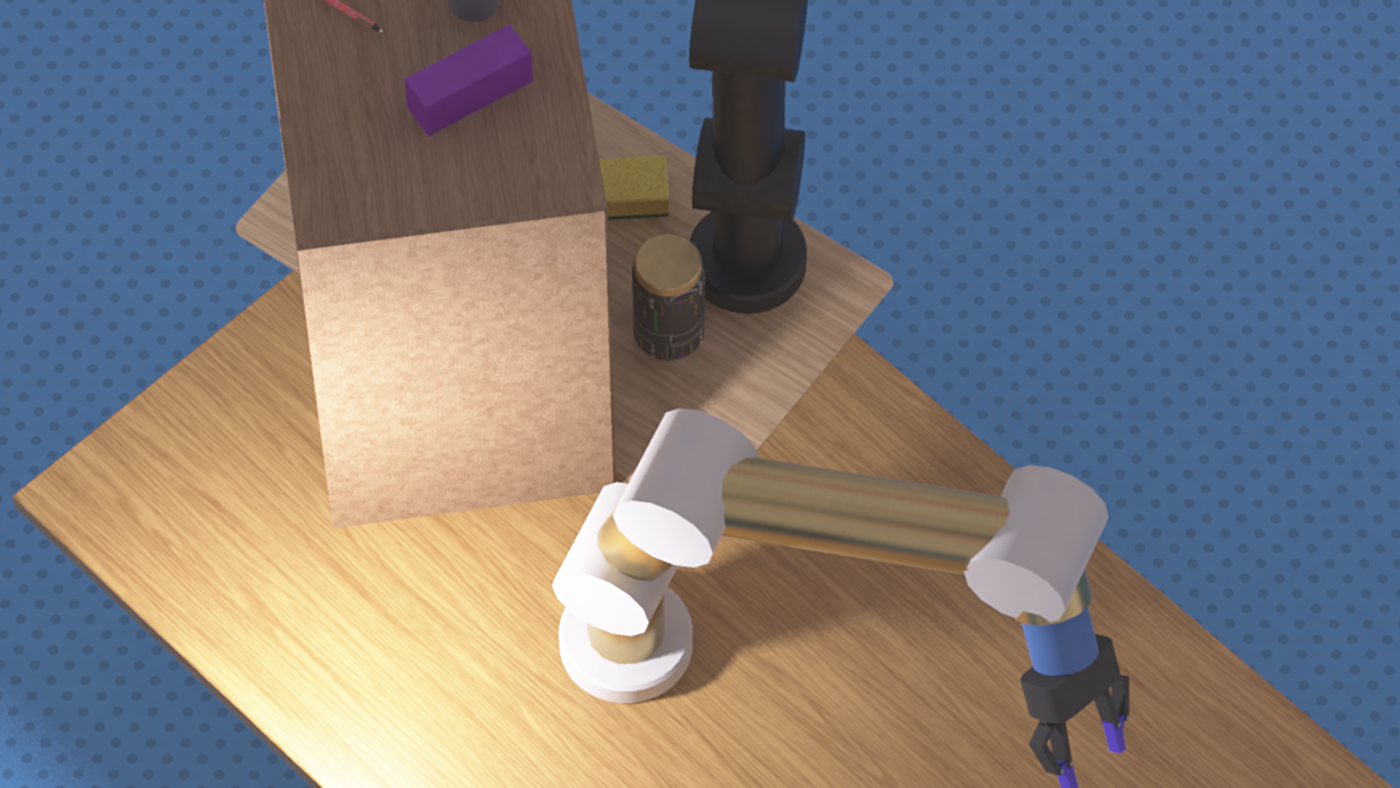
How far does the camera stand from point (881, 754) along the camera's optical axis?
17.423ft

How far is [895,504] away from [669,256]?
577 millimetres

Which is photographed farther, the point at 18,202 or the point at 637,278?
the point at 18,202

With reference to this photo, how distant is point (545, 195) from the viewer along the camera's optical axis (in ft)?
16.43

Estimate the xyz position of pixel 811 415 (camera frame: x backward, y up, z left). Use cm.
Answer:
(-552.6, -2.4, -12.3)

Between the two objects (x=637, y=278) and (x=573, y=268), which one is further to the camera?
(x=637, y=278)

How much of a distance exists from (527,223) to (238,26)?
5.579 ft

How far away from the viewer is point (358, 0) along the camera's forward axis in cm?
513.2

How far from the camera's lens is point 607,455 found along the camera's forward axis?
5.41m

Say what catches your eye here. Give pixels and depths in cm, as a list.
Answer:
- block (469, 80): 501.5 cm

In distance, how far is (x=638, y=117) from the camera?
21.437 feet

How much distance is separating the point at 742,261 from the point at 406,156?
62.4cm

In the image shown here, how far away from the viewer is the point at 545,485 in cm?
544.3

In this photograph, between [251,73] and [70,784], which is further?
[251,73]

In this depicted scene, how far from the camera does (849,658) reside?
5.37 metres

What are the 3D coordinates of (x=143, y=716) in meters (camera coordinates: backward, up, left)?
(-6.083, -0.390, 0.674)

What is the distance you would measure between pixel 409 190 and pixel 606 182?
2.148ft

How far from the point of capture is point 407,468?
5.37 m
